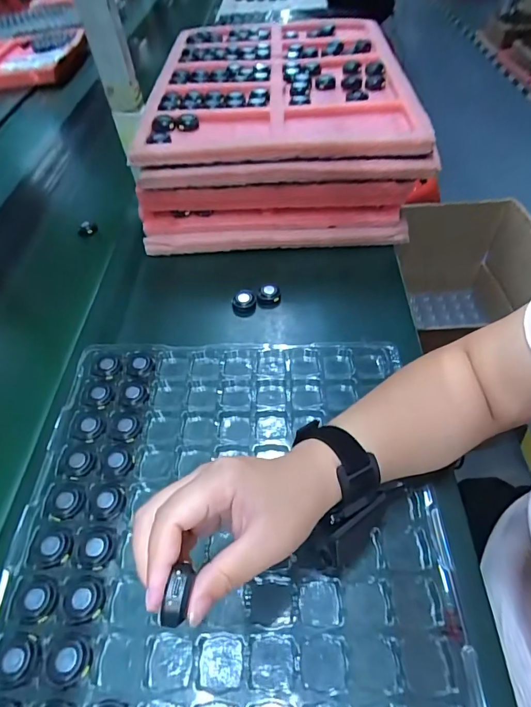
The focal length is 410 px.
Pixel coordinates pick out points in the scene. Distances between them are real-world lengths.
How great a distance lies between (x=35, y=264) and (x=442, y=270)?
101.5cm

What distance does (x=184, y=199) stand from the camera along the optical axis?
0.55m

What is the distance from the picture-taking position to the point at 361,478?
285mm

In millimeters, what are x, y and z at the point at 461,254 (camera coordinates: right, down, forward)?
(511, -258, 1061)

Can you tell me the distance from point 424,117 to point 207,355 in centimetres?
39.9

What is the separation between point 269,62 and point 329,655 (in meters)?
0.82

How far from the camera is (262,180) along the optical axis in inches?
20.52

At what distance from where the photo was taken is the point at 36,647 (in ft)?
0.97

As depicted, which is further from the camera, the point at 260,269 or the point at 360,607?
the point at 260,269

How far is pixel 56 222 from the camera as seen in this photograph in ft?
3.04

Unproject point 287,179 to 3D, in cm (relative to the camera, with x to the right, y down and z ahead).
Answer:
(2.8, -22.3, 52.1)

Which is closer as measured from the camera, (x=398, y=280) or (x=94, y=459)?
(x=94, y=459)

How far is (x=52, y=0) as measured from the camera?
1.77 meters

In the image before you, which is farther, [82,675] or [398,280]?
[398,280]

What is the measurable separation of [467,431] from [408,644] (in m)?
0.17

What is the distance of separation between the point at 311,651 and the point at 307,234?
0.48 metres

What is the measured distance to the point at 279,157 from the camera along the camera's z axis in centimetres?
50.4

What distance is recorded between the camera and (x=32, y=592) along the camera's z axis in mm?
314

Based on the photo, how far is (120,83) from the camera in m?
0.60

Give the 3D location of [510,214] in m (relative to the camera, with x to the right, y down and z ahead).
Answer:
(0.604, -0.343, 1.000)

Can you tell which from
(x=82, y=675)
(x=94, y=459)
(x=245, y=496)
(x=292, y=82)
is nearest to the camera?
(x=245, y=496)

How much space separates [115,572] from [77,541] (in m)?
0.04

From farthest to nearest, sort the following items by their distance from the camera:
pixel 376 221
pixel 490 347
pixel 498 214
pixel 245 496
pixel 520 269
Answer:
pixel 520 269 > pixel 498 214 > pixel 376 221 > pixel 490 347 > pixel 245 496
